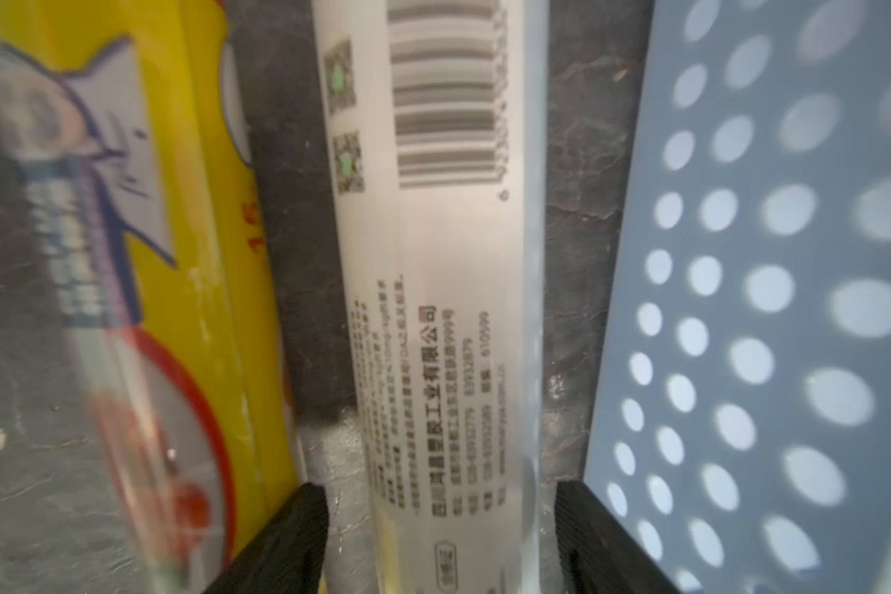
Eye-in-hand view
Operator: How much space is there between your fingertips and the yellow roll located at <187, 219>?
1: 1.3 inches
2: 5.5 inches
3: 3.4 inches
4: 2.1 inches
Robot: 3
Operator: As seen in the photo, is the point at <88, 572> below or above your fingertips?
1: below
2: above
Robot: 1
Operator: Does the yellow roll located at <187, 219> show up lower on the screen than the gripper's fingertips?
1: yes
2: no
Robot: 2
